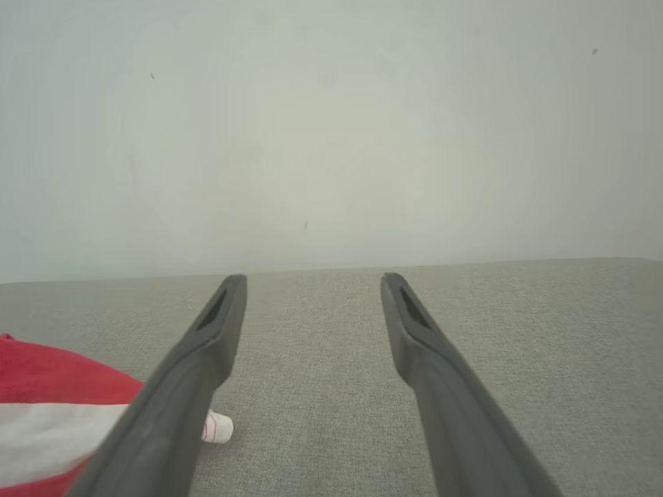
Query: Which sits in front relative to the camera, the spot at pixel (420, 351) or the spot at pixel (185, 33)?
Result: Measured from the camera, the closer of the spot at pixel (420, 351) and the spot at pixel (185, 33) is the spot at pixel (420, 351).
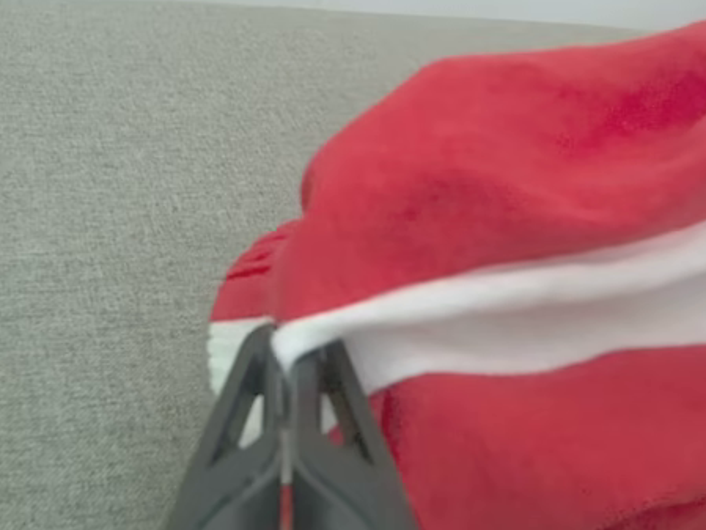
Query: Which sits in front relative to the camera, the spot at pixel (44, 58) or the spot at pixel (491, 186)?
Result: Measured from the camera, the closer of the spot at pixel (44, 58) and the spot at pixel (491, 186) is the spot at pixel (491, 186).
